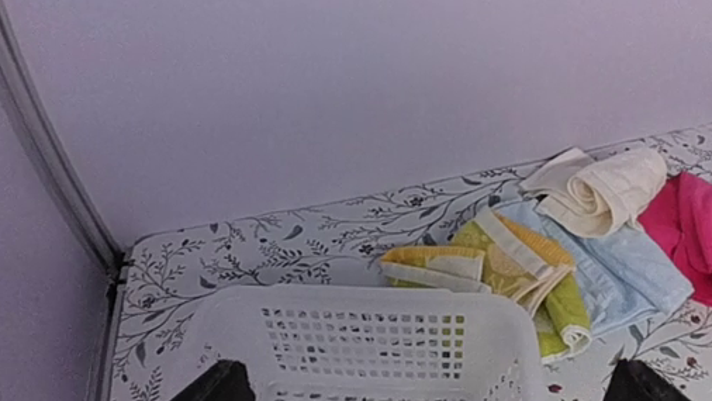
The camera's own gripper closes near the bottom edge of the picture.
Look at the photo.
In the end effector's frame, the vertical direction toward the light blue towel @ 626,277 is down.
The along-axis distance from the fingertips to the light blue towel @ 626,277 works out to 28.5 cm.
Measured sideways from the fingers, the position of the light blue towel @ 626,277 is 20.1 cm right.
